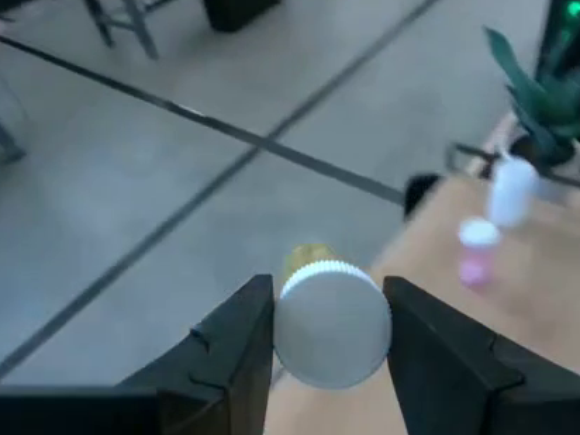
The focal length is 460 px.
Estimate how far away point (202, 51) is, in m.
3.065
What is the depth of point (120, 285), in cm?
176.8
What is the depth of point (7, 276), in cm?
191.8
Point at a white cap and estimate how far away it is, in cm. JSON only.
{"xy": [334, 314], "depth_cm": 9.6}
